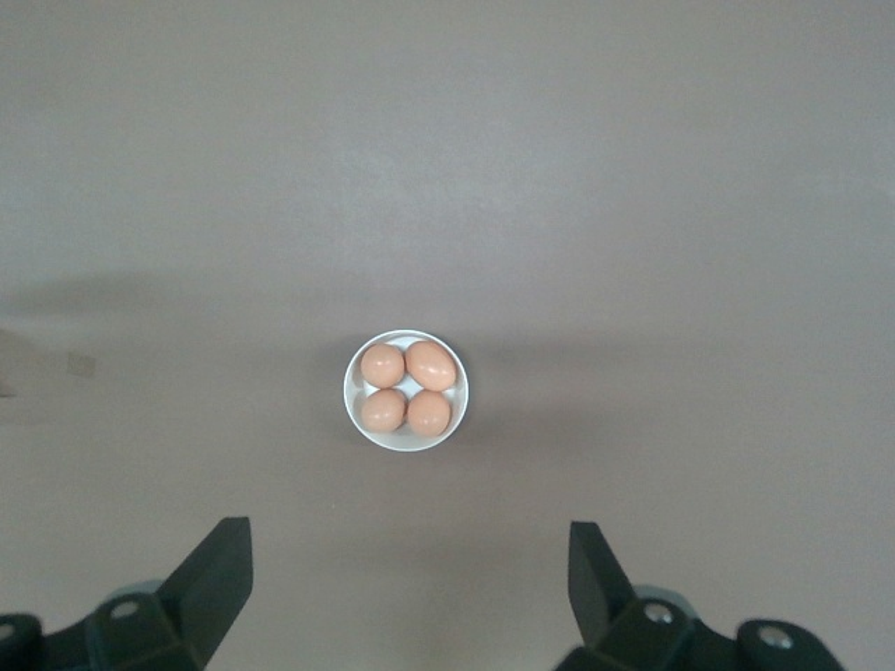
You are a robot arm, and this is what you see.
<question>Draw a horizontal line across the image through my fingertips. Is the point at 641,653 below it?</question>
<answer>Yes.</answer>
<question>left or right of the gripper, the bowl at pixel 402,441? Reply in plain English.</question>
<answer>Measured against the claw, the bowl at pixel 402,441 lies left.</answer>
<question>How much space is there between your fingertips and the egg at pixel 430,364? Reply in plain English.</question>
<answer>Right now, the egg at pixel 430,364 is 355 mm from the gripper tips.</answer>
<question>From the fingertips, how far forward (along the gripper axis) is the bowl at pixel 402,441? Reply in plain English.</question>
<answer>Looking down the gripper's axis, the fingertips are behind the bowl at pixel 402,441 by 365 mm.</answer>
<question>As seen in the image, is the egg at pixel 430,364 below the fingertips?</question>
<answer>No.</answer>
